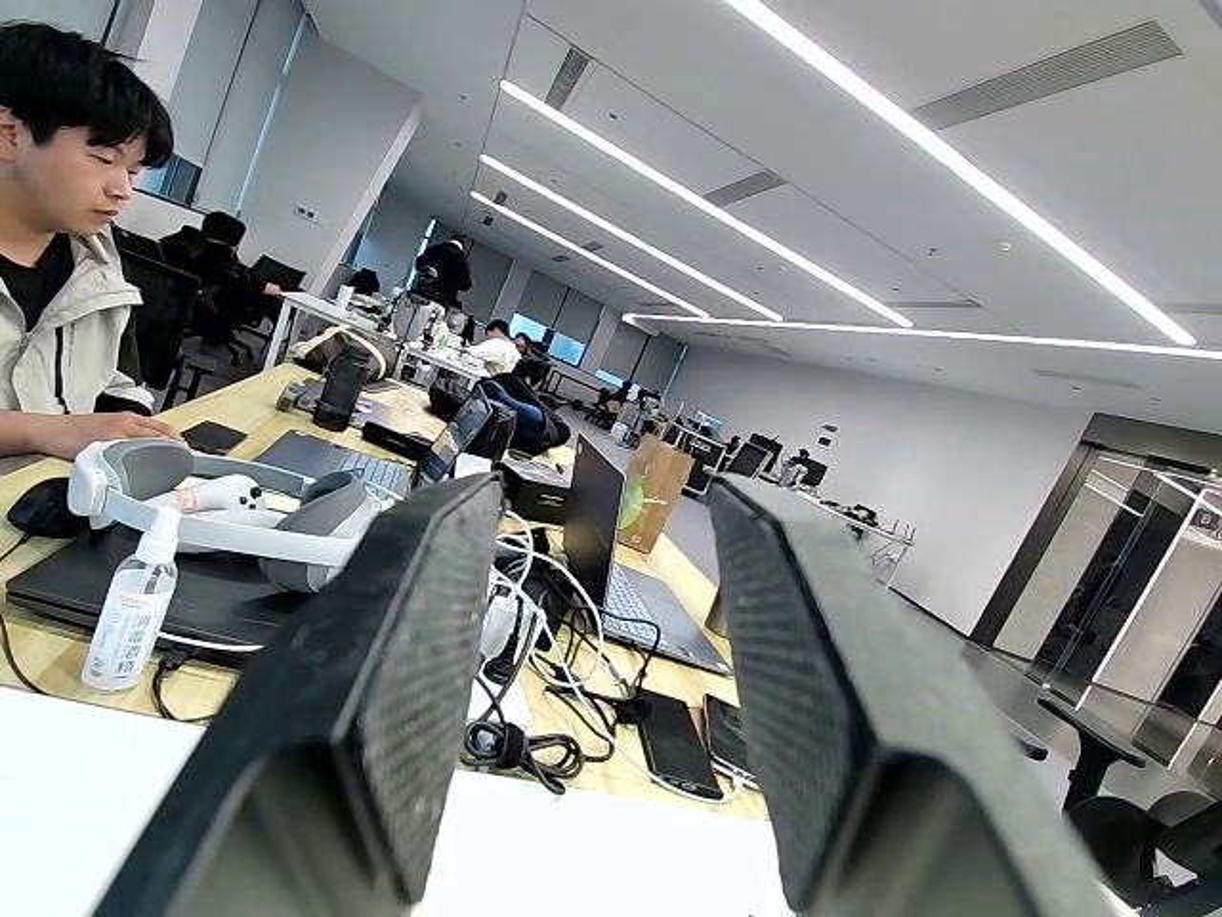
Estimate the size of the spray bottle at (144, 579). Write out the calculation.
True size: about 14.5 cm
Endpoints: (103, 690), (173, 504)
Size in pixels = sqrt((173 - 103)^2 + (690 - 504)^2) = 199 px
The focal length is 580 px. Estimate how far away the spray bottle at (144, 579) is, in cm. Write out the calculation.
Distance from the camera = focal length * true size / size in pixels = 580 * 14.5 / 199 = 42.3 cm
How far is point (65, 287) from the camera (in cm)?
87.3
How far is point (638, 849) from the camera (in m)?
0.49
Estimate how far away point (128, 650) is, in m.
0.42
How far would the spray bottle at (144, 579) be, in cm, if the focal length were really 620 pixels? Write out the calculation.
Distance from the camera = focal length * true size / size in pixels = 620 * 14.5 / 199 = 45.2 cm
